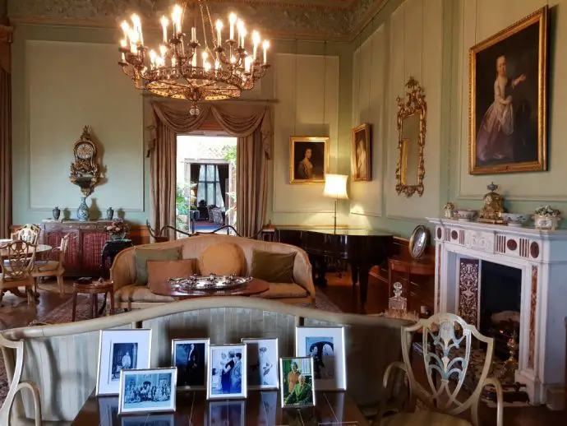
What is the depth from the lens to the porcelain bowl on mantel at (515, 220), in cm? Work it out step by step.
Opposite edges: (502, 218), (530, 220)
Physical size parallel to the image plane ≈ 19.8 cm
Apparent size = √((530 − 502)² + (220 − 218)²) = 28 px
Focal length ≈ 470 px
Distance = focal length × physical size / apparent size = 470 × 19.8 / 28 = 332.4 cm
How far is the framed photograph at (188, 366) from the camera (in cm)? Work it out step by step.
Opposite edges: (190, 338), (190, 388)
Physical size parallel to the image plane ≈ 19.1 cm
Apparent size = 388 − 338 = 50 px
Distance = focal length × physical size / apparent size = 470 × 19.1 / 50 = 179.5 cm
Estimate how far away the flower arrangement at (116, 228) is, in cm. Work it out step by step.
Opposite edges: (105, 228), (128, 228)
Physical size parallel to the image plane ≈ 32.2 cm
Apparent size = 128 − 105 = 23 px
Distance = focal length × physical size / apparent size = 470 × 32.2 / 23 = 658.0 cm
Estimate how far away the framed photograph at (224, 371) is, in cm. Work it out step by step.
Opposite edges: (226, 344), (226, 398)
Physical size parallel to the image plane ≈ 20.0 cm
Apparent size = 398 − 344 = 54 px
Distance = focal length × physical size / apparent size = 470 × 20.0 / 54 = 174.1 cm
